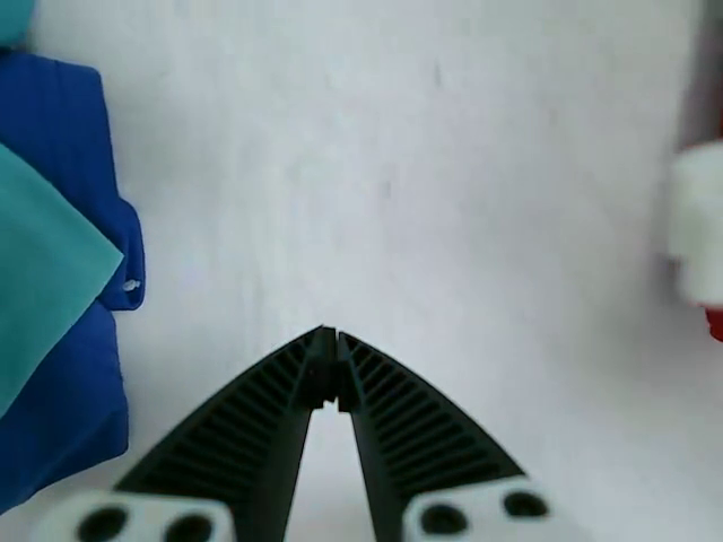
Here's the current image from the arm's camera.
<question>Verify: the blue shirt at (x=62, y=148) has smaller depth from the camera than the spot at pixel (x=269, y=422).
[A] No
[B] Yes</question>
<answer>A</answer>
